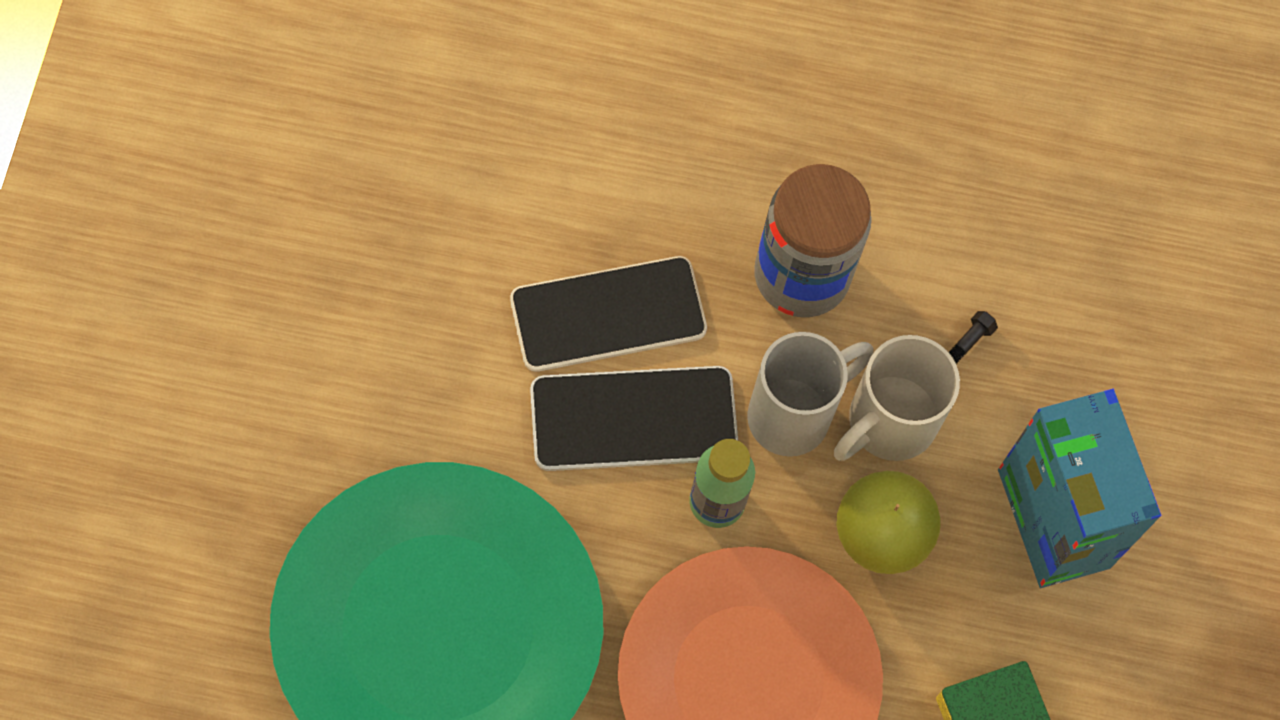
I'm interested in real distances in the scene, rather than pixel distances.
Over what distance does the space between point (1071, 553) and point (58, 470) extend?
0.78 m

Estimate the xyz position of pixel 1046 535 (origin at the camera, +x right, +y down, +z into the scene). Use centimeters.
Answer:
(30.9, 13.3, 176.9)

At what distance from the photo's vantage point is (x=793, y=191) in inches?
69.85

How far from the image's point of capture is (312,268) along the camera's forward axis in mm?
1883

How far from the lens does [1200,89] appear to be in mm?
1977

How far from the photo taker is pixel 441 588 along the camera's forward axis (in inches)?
70.69

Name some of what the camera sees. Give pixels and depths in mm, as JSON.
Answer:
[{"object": "plate", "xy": [436, 603], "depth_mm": 1791}, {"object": "mug", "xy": [904, 392], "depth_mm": 1868}]

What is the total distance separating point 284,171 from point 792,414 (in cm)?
47.7

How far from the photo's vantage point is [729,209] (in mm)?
1918

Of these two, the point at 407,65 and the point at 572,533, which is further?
the point at 407,65

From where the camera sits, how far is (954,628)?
180.9 cm

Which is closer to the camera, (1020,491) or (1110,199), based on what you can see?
(1020,491)

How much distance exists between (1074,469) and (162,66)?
0.82 m

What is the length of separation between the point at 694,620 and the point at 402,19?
0.57 m

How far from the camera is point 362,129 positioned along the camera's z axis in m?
1.93

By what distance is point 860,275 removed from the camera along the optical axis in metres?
1.90

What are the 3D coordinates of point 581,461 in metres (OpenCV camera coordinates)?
(-0.046, 0.080, 1.831)
